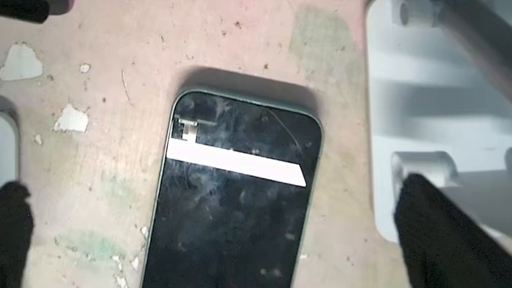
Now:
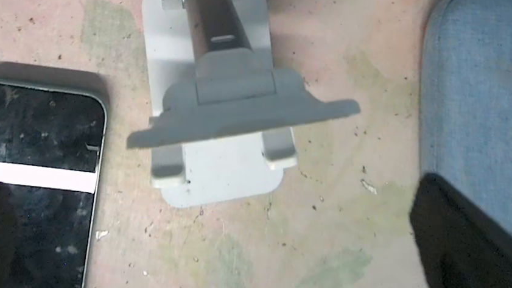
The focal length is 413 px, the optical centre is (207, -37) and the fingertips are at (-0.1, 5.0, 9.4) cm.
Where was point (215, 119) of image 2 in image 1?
out of view
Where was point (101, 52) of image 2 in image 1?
[312, 64]
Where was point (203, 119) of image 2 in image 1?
out of view
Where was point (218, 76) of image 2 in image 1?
out of view
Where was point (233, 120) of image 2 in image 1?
out of view
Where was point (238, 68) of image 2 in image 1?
out of view
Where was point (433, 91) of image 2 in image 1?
out of view
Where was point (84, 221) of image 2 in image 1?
[292, 246]
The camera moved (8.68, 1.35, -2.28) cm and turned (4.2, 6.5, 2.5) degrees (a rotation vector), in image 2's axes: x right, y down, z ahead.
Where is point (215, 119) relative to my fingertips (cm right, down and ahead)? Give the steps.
Same point in image 1: out of view, so can't triangulate
Depth ≈ 11.7 cm
Right of the camera ≈ 0.2 cm
Down from the camera ≈ 4.1 cm
Offset = (right, down, depth) − fingertips = (0.2, 4.1, 11.7) − (-0.1, 5.0, 9.4) = (0.3, -0.9, 2.3) cm
Would the fingertips close on that exact spot? no
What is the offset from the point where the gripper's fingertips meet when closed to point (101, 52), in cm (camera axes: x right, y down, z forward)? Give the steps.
Same point in image 1: (312, 64)
Lens distortion: small
Without the rotation = (312, 64) rotated by (-4.2, -6.5, -2.5) degrees = (270, 90)
Shift in x = 270 − 101 = 169 px
Pixels from centre = 270 − 207 = 63 px
Depth = (focal length × move right − pixels from centre × move ahead) ÷ shift = (413 × 8.68 − 63 × (-2.28)) ÷ 169 = (3584.84 − (-143.64)) ÷ 169 = 3728.48 ÷ 169 = 22.1 cm
Right of the camera ≈ -5.6 cm
Down from the camera ≈ 4.4 cm
Offset = (right, down, depth) − fingertips = (-5.6, 4.4, 22.1) − (-0.1, 5.0, 9.4) = (-5.5, -0.6, 12.7) cm
Would the fingertips close on that exact spot? no
